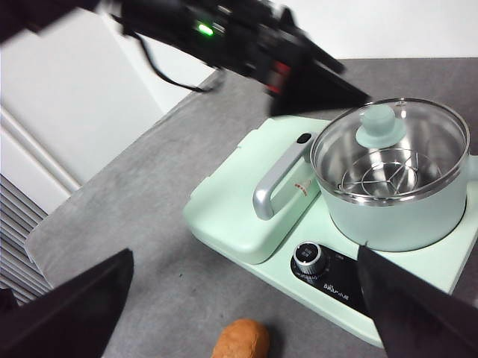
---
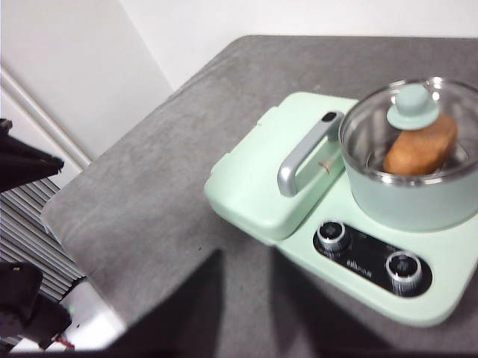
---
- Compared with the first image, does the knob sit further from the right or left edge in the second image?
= left
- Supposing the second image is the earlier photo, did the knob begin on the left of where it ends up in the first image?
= no
